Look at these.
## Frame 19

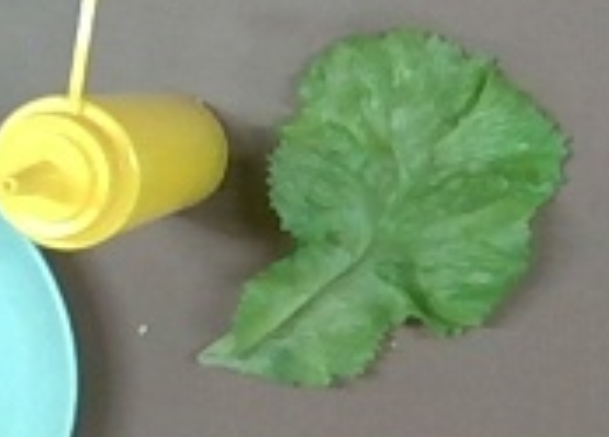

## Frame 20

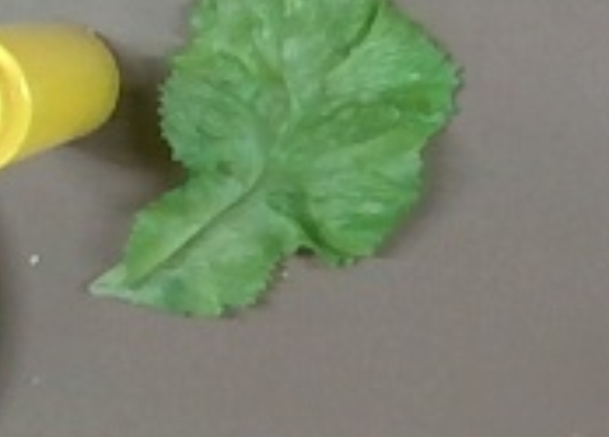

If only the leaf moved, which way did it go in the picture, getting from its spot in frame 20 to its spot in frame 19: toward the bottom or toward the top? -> Toward the bottom
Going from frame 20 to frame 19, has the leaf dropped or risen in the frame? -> Dropped
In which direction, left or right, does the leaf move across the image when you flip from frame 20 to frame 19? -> Right
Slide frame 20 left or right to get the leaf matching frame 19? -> Right
